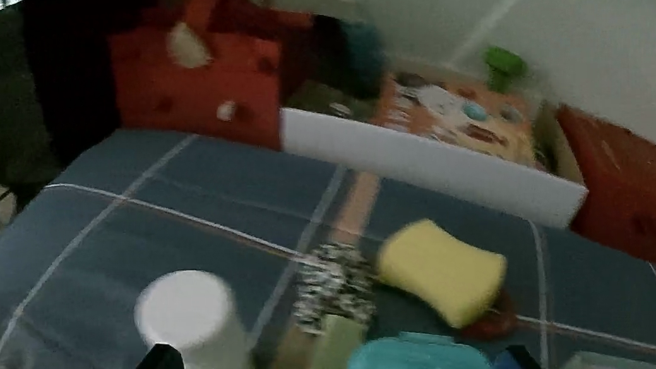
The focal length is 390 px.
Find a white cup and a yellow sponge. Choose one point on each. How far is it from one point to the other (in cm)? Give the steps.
White cup: pixel (196, 317), depth ≈ 18.3 cm
Yellow sponge: pixel (442, 270), depth ≈ 30.1 cm
Offset across the image ≈ 15.5 cm
Depth offset = 30.1 − 18.3 = 11.8 cm
Total distance = √(offset across the image² + depth offset²) = √(15.5² + 11.8²) = 19.5 cm
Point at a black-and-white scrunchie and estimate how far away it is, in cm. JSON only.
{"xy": [335, 285], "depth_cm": 28.8}
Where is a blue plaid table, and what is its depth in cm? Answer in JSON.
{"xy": [149, 216], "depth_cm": 35.3}
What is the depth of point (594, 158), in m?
0.481
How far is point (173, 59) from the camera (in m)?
0.461
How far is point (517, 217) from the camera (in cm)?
42.4
